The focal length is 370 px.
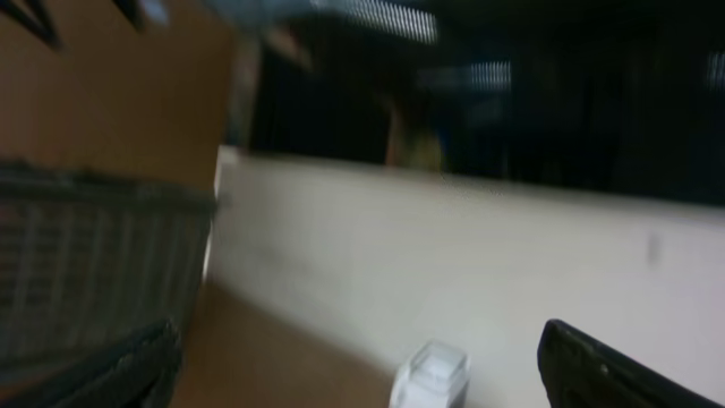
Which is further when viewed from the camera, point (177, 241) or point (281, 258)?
point (281, 258)

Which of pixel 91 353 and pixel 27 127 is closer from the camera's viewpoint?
pixel 91 353

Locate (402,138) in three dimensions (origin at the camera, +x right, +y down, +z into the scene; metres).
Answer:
(0.099, -0.146, 0.841)

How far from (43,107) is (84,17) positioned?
0.561 feet

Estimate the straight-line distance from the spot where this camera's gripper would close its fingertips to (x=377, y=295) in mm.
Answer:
701

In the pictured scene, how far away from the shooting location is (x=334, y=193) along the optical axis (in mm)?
872

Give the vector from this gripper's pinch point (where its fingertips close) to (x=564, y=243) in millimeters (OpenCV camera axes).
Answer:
(327, 30, 486)

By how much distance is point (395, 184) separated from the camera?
0.78 m

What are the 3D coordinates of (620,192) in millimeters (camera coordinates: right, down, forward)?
(420, -17, 586)

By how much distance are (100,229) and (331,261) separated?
0.47 m

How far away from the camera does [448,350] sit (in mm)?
677

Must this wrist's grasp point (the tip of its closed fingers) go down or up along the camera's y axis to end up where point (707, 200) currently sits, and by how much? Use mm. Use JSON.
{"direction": "up", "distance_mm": 39}

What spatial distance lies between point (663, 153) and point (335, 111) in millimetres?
687

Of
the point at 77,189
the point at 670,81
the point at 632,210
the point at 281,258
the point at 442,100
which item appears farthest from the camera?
the point at 281,258

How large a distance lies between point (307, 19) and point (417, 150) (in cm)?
55.1

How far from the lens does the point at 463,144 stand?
75.7 centimetres

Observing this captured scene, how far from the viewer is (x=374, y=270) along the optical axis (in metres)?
0.79

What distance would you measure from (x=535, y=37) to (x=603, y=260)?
0.43 m

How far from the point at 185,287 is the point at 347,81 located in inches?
24.62

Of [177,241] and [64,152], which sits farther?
[64,152]

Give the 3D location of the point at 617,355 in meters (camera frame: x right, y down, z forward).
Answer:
(0.051, 0.030, 0.072)

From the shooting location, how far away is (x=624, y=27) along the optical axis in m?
0.62

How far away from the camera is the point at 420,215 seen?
73.4 cm

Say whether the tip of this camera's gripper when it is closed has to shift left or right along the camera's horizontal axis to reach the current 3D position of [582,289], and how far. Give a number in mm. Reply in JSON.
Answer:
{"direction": "right", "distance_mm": 343}

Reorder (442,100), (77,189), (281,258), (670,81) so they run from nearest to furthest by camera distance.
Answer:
(77,189), (670,81), (442,100), (281,258)

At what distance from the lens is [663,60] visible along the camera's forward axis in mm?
584

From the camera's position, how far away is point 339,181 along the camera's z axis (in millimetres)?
868
